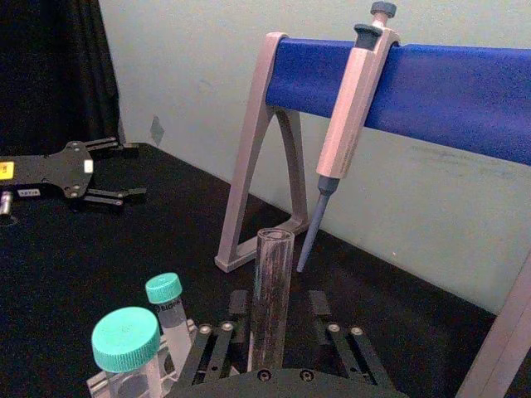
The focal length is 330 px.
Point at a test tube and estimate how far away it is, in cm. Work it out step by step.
Location: (126, 336)
Edge pixels: (93, 354), (157, 352)
Apparent span = √((157 - 93)² + (354 - 352)²) = 64 px
Real span ≈ 3.1 cm
Depth = focal length · real span / apparent span = 330 · 3.1 / 64 = 16.0 cm
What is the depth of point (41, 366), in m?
0.291
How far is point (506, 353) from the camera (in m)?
0.213
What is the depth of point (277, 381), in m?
0.098
